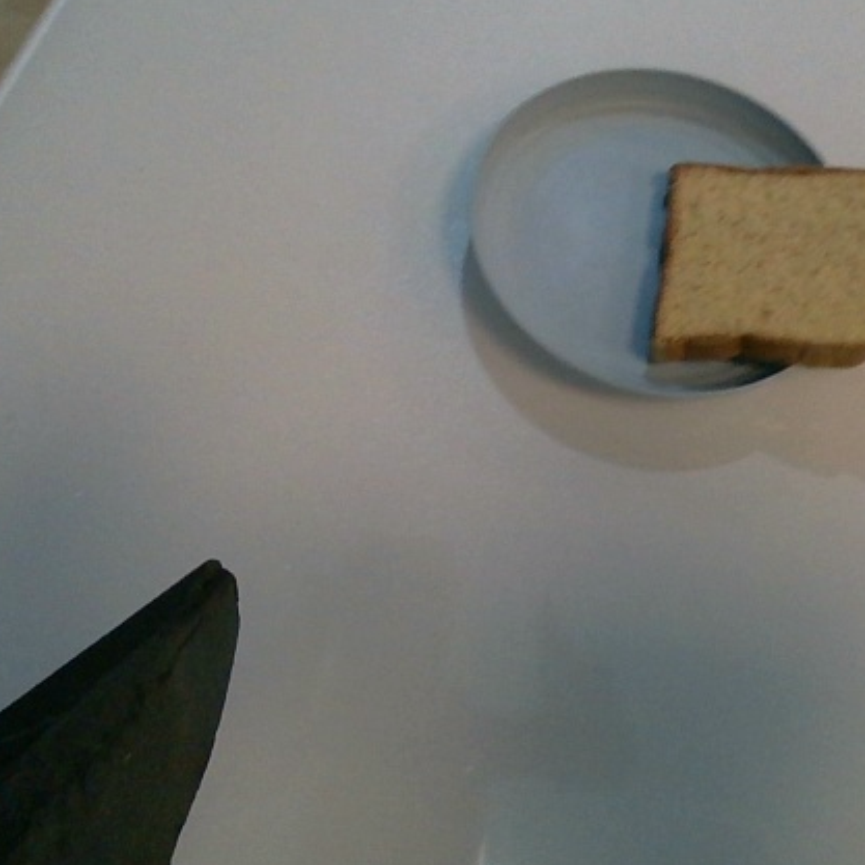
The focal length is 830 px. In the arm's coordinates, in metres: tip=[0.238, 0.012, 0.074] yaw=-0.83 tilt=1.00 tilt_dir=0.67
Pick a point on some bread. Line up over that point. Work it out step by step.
Bread: pixel (801, 262)
Spot straight below the gripper: (437, 763)
Gap right in the picture: about 0.155 m
Gap up in the picture: about 0.216 m
Picture right, in the arm's axes = (cos(yaw), sin(yaw)) = (cos(-0.83), sin(-0.83)) = (0.675, -0.738)
Picture up, in the arm's axes = (-sin(yaw), cos(yaw)) = (0.738, 0.675)
Move = gap right * picture right + gap up * picture up = 0.155 * (0.675, -0.738) + 0.216 * (0.738, 0.675) = (0.264, 0.031) m
New position = tip + move = (0.238, 0.012) + (0.264, 0.031) = (0.502, 0.043) m
Distance to move = sqrt(0.264^2 + 0.031^2) = 0.266 m
Lined up already (within 0.02 m)? 0.266 >= 0.02, so no
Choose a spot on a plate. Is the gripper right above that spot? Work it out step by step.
Plate: pixel (565, 202)
Spot straight below the gripper: (437, 763)
Gap right in the picture: about 0.052 m
Gap up in the picture: about 0.273 m
Picture right, in the arm's axes = (cos(yaw), sin(yaw)) = (cos(-0.83), sin(-0.83)) = (0.675, -0.738)
Picture up, in the arm's axes = (-sin(yaw), cos(yaw)) = (0.738, 0.675)
Move = gap right * picture right + gap up * picture up = 0.052 * (0.675, -0.738) + 0.273 * (0.738, 0.675) = (0.237, 0.146) m
New position = tip + move = (0.238, 0.012) + (0.237, 0.146) = (0.475, 0.158) m
Distance to move = sqrt(0.237^2 + 0.146^2) = 0.278 m
Lined up (within 0.02 m)? 0.278 >= 0.02, so no
